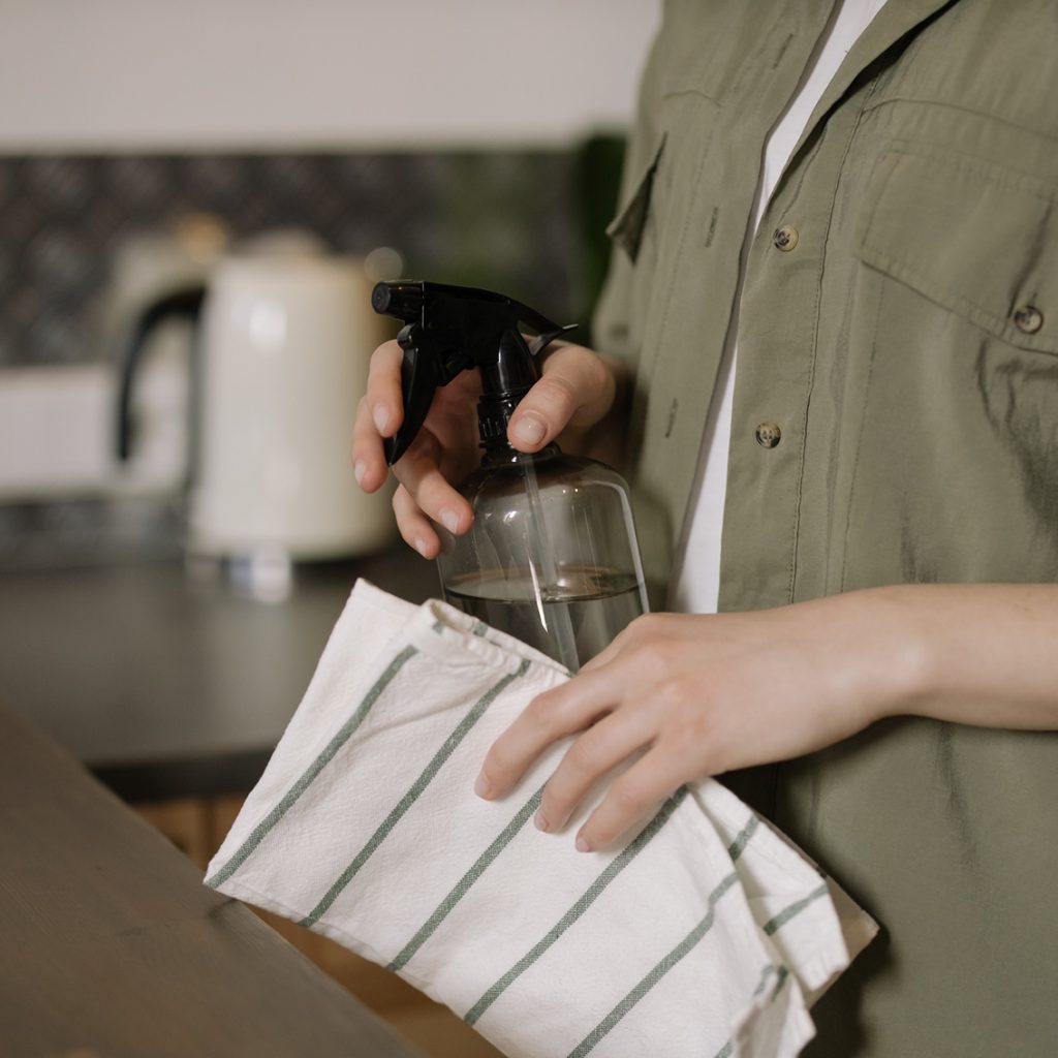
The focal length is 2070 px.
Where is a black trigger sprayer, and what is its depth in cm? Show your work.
Position in the image: (515, 494)
Edges: (432, 284), (590, 656)
Span in the image = √((590 − 432)² + (656 − 284)²) = 404 px
True span ≈ 16.0 cm
Depth = focal length × true span / span in the image = 2070 × 16.0 / 404 = 82.0 cm
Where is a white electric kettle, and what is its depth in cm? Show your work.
Position in the image: (274, 405)
Edges: (266, 251), (282, 554)
Span in the image = √((282 − 266)² + (554 − 251)²) = 303 px
True span ≈ 21.0 cm
Depth = focal length × true span / span in the image = 2070 × 21.0 / 303 = 143.5 cm
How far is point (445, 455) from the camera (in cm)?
87.4
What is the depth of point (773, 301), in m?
0.805
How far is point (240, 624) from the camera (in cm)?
135.9
